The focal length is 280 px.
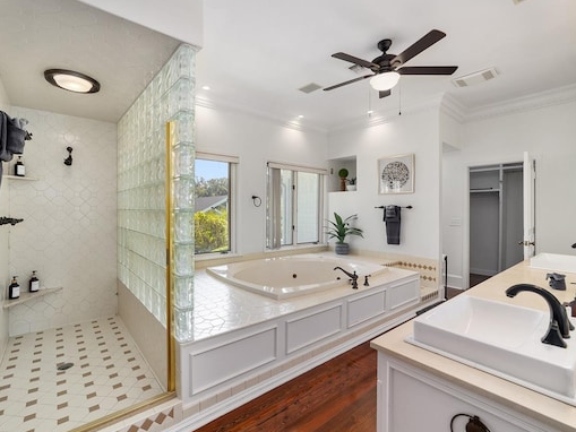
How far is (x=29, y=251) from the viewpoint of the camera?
262cm

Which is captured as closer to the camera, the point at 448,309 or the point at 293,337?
the point at 448,309

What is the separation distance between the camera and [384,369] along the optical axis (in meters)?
1.11

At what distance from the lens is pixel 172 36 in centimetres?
154

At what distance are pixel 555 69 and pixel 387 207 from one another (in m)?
2.22

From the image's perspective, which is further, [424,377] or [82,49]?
[82,49]

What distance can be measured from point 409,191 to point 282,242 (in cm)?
202

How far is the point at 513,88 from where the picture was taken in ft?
11.7

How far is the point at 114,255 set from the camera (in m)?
3.11

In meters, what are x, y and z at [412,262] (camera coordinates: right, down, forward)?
(1.72, 0.65, 4.10)

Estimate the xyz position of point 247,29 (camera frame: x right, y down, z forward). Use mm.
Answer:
(-340, -1518, 2268)

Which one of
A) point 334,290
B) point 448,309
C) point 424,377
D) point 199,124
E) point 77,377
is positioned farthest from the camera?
point 199,124

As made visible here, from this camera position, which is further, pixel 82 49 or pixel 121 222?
pixel 121 222

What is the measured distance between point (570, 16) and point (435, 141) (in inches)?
66.4

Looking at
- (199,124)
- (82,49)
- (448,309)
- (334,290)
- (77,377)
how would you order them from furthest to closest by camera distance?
1. (199,124)
2. (334,290)
3. (77,377)
4. (82,49)
5. (448,309)

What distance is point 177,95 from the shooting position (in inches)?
65.9

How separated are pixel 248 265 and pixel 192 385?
1.98 meters

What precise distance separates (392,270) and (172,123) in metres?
3.05

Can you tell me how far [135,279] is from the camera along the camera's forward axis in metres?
2.47

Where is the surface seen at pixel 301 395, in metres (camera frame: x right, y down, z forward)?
(0.09, 1.26, 2.03)

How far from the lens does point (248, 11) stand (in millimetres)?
2060

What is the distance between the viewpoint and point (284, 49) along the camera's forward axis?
8.39ft

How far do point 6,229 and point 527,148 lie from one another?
5919 mm
